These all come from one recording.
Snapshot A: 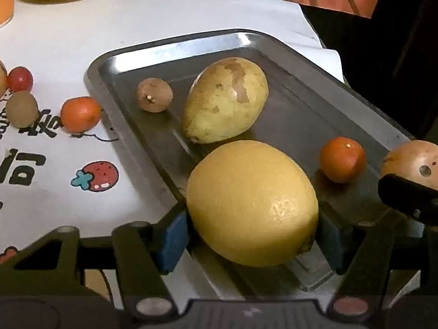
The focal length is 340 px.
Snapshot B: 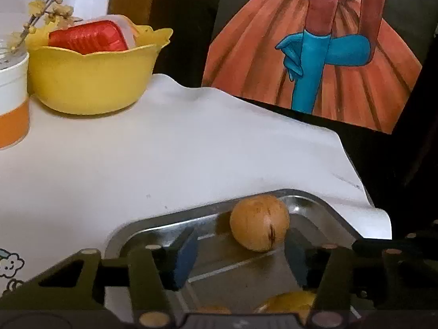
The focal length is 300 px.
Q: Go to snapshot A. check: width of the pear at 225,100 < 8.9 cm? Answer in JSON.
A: {"answer": true}
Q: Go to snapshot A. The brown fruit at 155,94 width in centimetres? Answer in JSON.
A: {"answer_cm": 2.9}
